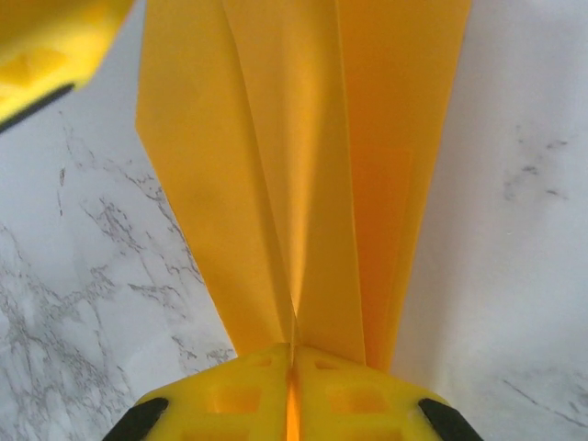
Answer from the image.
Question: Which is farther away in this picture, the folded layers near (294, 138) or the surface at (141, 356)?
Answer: The surface at (141, 356)

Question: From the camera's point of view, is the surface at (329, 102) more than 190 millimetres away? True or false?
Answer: False

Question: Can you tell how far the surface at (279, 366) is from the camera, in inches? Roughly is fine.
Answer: 3 inches

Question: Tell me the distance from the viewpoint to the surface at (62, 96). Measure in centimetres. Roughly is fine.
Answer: 7 centimetres

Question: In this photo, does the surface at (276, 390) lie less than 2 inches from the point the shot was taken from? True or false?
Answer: False

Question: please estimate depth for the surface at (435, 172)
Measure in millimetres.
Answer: 72 millimetres

